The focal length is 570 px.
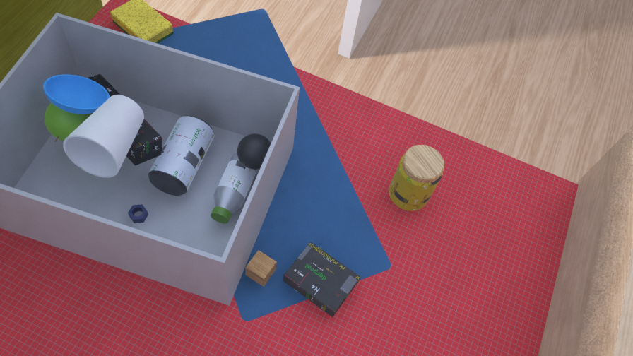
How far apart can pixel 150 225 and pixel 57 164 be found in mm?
196

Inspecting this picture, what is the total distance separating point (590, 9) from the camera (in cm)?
233.3

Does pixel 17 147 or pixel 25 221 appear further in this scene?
pixel 17 147

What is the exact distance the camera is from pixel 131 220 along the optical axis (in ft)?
2.96

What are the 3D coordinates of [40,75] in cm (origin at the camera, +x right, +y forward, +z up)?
(-43.0, 88.7, 16.0)

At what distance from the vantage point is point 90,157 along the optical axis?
2.718ft

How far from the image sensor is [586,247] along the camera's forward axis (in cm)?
85.5

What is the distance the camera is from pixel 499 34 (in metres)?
2.21

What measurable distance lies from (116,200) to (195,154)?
14.8 centimetres

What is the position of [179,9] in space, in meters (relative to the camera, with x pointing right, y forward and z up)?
(-0.511, 2.113, 0.626)

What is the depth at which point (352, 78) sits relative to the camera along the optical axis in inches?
79.73

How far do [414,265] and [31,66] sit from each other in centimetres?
66.6

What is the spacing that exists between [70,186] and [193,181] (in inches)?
7.71

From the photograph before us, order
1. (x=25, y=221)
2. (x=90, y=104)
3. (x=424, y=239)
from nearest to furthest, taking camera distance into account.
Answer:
1. (x=25, y=221)
2. (x=90, y=104)
3. (x=424, y=239)

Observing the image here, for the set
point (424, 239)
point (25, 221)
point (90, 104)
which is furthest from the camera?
point (424, 239)

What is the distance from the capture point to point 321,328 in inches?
33.39

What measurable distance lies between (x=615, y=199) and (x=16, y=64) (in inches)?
35.17

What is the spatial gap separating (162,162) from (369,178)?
1.140 ft

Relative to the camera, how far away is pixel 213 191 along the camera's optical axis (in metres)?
0.94

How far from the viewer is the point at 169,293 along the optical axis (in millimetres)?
853

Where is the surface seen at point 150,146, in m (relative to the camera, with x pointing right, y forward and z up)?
(-0.254, 0.868, 0.048)

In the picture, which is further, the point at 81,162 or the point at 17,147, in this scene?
the point at 17,147
